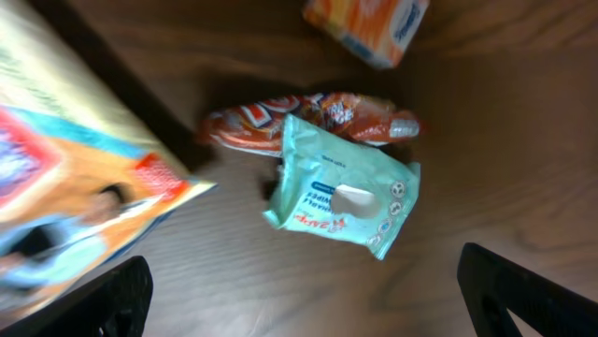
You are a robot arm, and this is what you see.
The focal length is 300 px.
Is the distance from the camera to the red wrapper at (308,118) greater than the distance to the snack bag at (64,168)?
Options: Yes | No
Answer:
Yes
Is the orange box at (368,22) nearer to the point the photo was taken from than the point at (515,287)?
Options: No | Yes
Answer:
No
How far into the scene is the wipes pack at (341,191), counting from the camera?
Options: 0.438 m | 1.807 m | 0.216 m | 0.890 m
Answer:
0.216 m
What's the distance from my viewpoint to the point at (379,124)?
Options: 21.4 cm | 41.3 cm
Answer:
21.4 cm
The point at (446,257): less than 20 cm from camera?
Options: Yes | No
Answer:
No
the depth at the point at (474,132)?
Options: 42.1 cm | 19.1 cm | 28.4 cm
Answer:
28.4 cm
